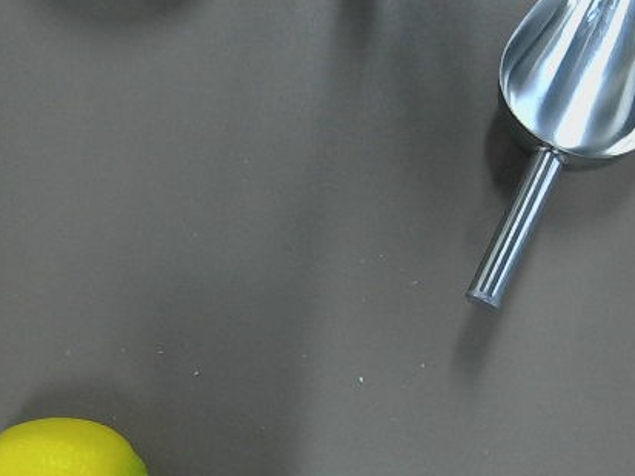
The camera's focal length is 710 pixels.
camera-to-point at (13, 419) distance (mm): 425
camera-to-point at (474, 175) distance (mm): 431
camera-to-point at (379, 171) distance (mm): 436
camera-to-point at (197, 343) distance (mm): 425
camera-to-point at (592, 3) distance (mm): 428
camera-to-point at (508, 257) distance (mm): 367
